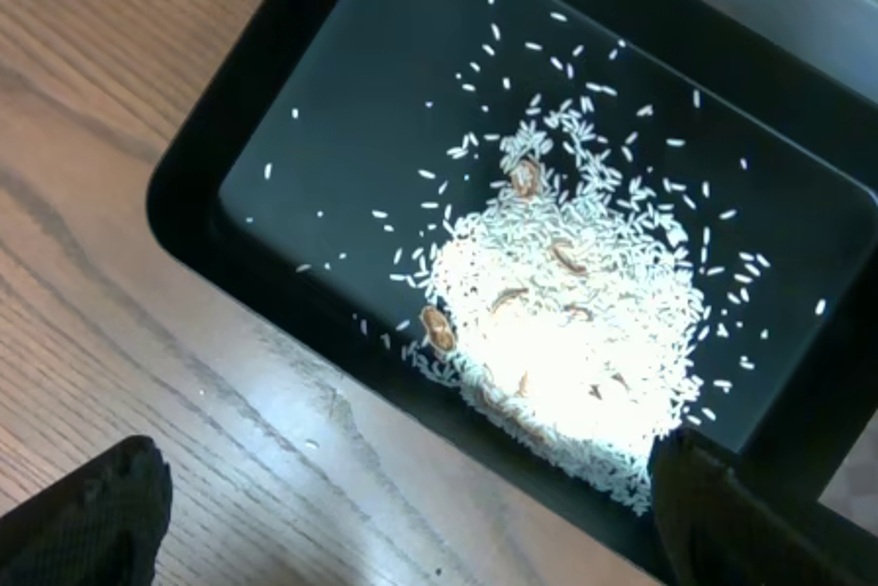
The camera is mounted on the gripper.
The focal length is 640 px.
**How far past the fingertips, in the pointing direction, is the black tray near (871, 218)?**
17.1 centimetres

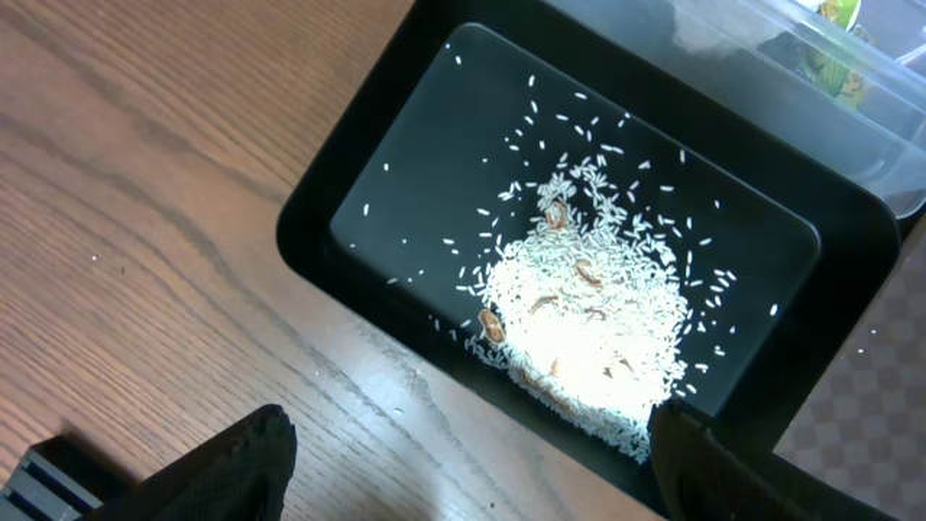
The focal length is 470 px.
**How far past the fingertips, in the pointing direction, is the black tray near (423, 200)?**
19.7 centimetres

